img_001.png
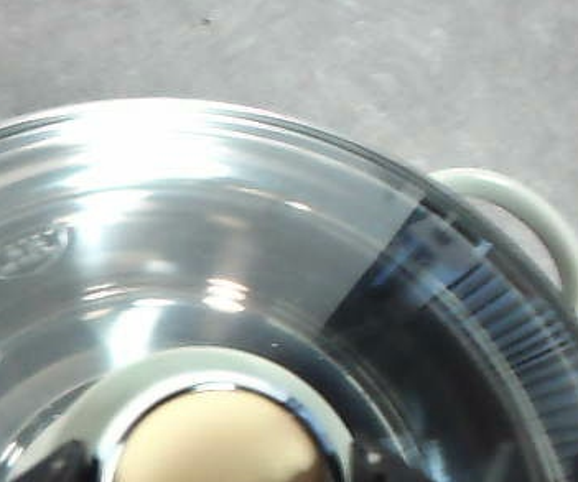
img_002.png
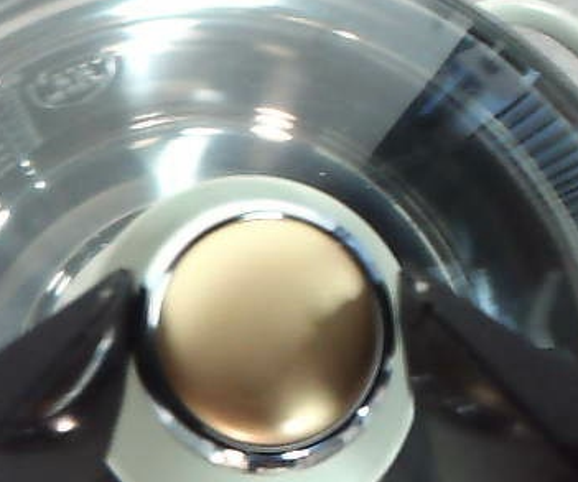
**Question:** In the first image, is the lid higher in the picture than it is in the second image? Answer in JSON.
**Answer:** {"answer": "no"}

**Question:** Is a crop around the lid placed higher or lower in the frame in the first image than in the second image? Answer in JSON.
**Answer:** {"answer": "lower"}

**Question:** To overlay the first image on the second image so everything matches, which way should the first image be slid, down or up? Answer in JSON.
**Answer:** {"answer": "up"}

